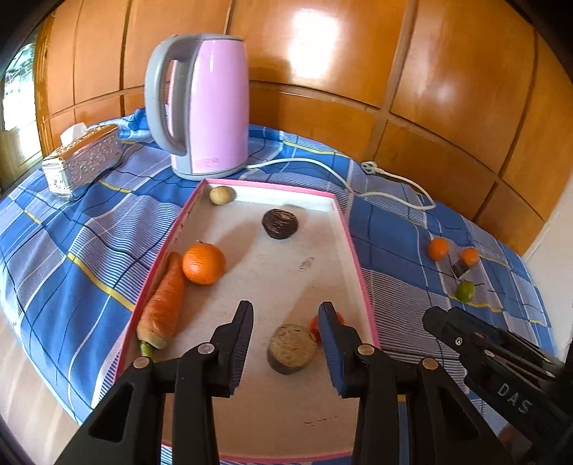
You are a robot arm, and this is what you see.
Input: Find out if the small tan fruit at column 222, row 195 is farther than 16 centimeters from the camera
Answer in JSON.
Output: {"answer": true}
Input: The pink-rimmed white tray at column 327, row 253: less than 10 centimeters from camera? Answer in JSON.
Output: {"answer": false}
Input: Check which of the dark round fruit at column 280, row 224 and the carrot at column 163, row 304 is farther from the camera. Answer in JSON.
Output: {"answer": "dark round fruit"}
Input: In the actual world, the small tan fruit at column 222, row 195 is how far from the green fruit at column 465, row 292, in cm? A rough figure will do. Answer in JSON.
Output: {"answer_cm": 37}
